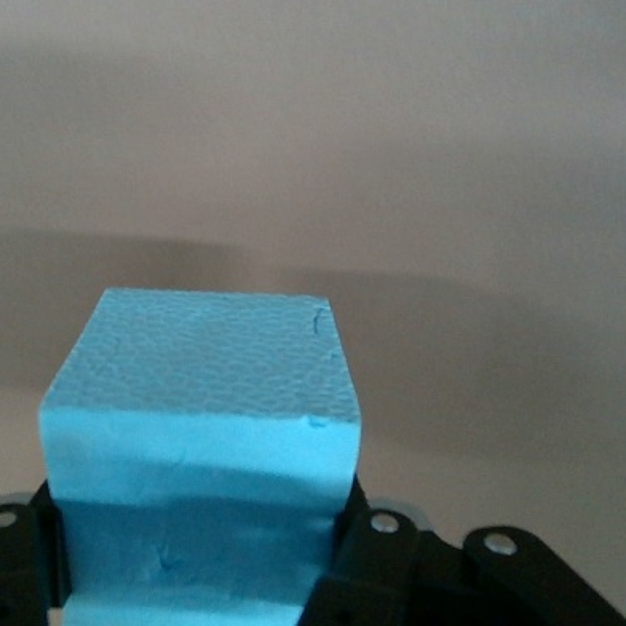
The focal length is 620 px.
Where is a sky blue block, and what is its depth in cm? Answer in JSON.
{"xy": [200, 417], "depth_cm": 10.9}
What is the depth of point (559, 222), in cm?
21.7
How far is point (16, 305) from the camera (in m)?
0.24
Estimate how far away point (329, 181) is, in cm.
21.7
